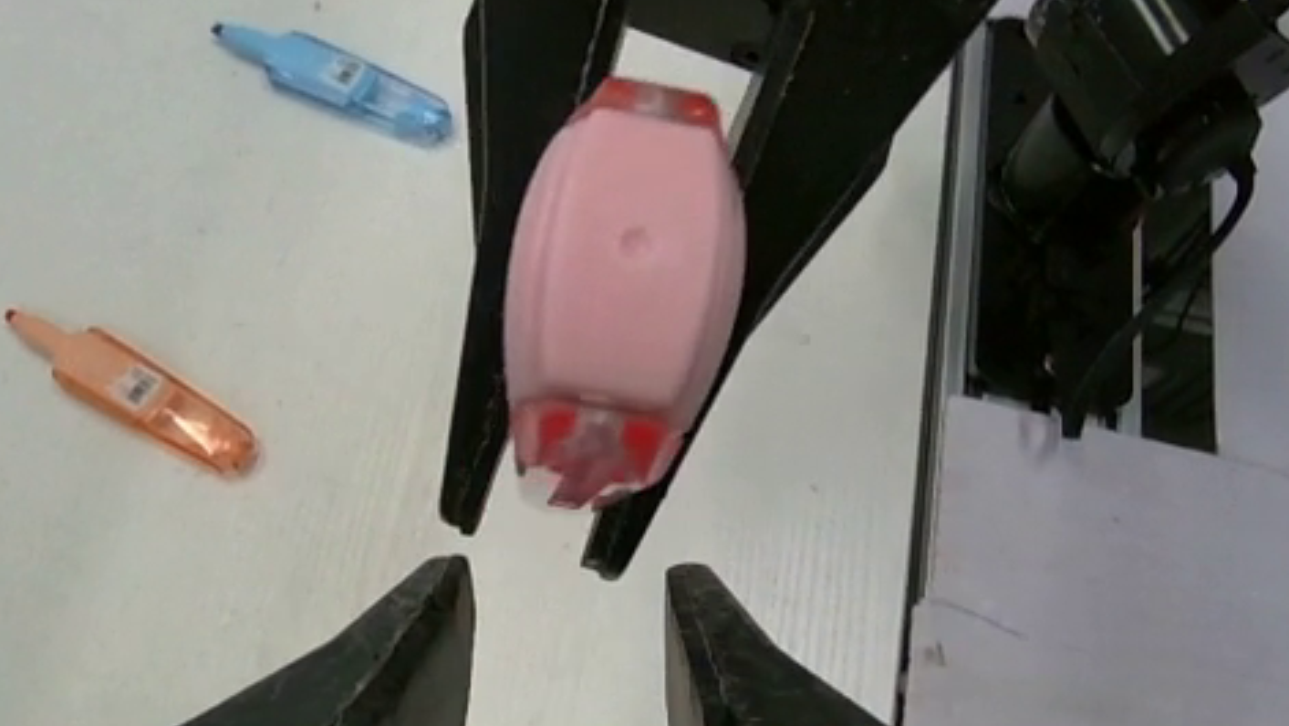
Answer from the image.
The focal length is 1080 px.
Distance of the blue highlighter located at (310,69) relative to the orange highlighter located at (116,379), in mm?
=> 162mm.
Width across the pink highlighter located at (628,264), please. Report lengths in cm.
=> 1.4cm.
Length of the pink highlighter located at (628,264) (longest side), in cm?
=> 2.8cm.
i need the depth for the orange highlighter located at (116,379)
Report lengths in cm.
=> 41.4cm.
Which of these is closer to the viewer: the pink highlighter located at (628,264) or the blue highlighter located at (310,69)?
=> The pink highlighter.
